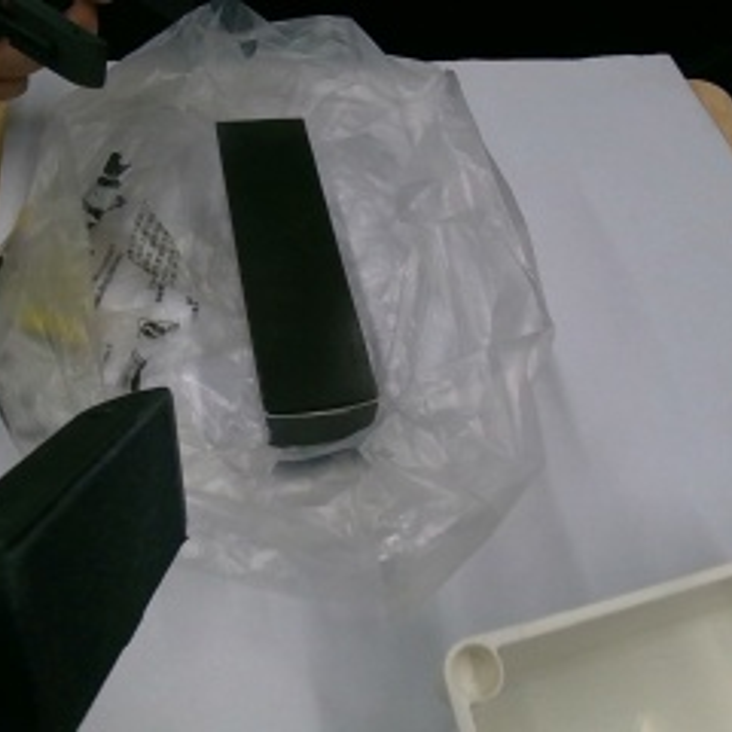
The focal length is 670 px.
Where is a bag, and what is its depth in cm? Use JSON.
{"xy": [355, 520], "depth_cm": 24.2}
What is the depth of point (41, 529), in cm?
6.1
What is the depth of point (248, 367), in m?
0.336
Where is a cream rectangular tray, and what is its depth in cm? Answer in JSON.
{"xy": [709, 651], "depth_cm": 29.8}
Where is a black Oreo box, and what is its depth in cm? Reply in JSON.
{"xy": [306, 327], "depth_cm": 29.1}
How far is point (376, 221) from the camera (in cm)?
40.0
